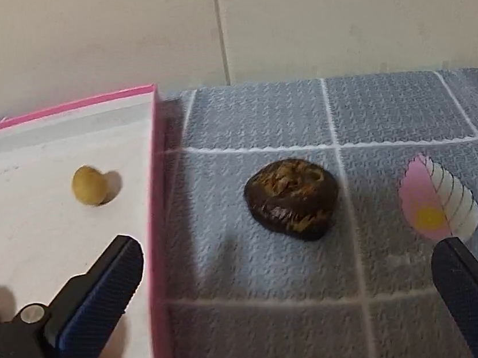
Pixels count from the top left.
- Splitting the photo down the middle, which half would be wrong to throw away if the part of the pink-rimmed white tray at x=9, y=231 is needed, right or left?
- left
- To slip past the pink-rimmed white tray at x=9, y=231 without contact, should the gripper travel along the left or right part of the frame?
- right
